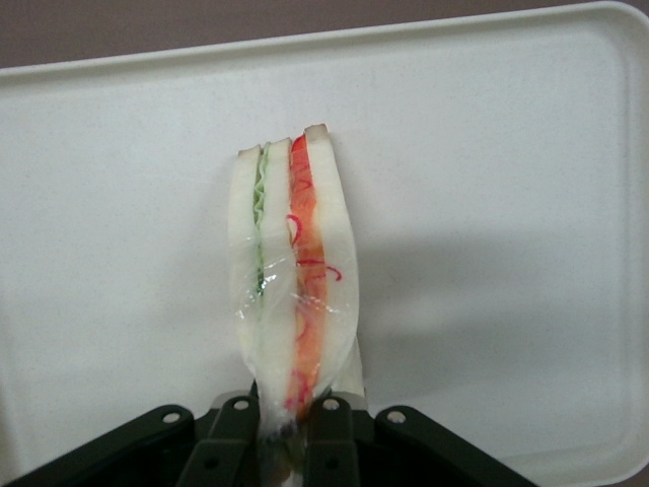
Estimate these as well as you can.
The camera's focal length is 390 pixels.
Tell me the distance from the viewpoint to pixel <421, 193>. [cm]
roughly 21.0 centimetres
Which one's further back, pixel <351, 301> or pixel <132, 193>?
pixel <132, 193>
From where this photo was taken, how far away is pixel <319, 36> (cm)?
roughly 19.5 centimetres
